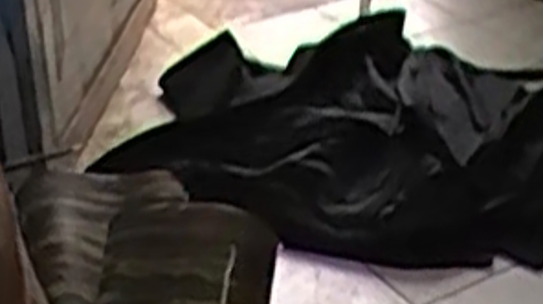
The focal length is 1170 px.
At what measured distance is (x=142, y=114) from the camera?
1818 millimetres

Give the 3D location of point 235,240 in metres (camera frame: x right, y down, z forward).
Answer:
(-0.035, 0.088, 1.172)

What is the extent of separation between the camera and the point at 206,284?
3.733 ft

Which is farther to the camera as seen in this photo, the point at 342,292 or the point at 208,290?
the point at 342,292

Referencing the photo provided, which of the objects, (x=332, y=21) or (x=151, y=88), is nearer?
(x=151, y=88)

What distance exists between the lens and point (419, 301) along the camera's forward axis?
4.552 ft

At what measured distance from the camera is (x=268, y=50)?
2242mm

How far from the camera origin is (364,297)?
1418 millimetres

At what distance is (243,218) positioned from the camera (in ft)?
3.914

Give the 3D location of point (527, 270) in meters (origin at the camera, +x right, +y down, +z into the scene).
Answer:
(0.319, 0.148, 1.445)

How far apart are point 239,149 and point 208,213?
46.6cm

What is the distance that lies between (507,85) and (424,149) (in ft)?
0.905

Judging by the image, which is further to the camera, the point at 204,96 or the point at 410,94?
the point at 204,96

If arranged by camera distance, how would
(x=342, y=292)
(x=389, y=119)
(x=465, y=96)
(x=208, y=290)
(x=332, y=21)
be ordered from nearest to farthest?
(x=208, y=290) < (x=342, y=292) < (x=389, y=119) < (x=465, y=96) < (x=332, y=21)

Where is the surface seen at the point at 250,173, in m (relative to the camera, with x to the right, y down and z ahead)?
(-0.029, 0.029, 1.610)

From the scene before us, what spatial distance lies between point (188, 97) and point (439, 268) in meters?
0.571

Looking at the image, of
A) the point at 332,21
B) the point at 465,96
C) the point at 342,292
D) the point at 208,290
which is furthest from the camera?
the point at 332,21

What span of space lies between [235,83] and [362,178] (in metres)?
0.354

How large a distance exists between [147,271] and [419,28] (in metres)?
1.042

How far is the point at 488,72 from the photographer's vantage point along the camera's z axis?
1.846m

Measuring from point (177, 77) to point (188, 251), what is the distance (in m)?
0.747

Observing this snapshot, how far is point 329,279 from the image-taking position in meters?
1.445

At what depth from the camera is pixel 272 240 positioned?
4.018ft
